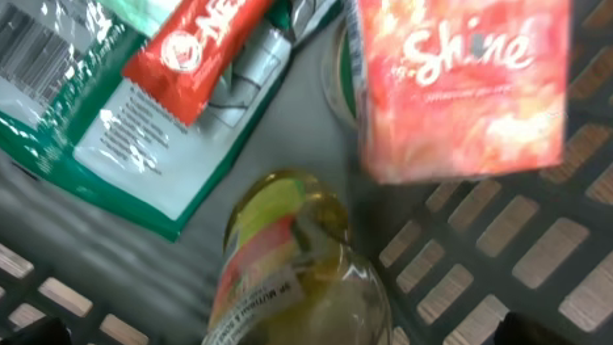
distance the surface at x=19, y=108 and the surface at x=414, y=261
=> 19.4 cm
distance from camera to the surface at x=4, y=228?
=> 21.0 cm
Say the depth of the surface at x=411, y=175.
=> 11.4 cm
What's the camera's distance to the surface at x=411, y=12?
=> 10.6 cm
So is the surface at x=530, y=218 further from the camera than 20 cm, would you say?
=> no
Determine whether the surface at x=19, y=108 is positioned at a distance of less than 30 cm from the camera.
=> yes
